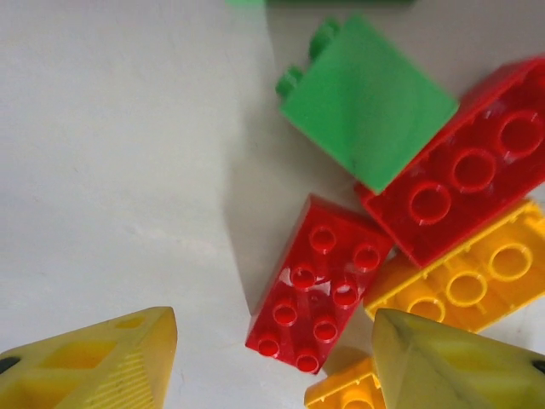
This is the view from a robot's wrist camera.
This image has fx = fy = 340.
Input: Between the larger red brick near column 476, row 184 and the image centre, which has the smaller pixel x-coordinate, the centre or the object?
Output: The centre.
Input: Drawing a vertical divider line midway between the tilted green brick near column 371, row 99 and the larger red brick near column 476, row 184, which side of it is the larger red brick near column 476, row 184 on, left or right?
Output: Right.
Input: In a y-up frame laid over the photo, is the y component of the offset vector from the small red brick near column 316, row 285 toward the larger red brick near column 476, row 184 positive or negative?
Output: Positive.
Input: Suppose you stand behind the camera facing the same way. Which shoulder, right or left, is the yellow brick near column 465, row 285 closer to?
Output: Right.
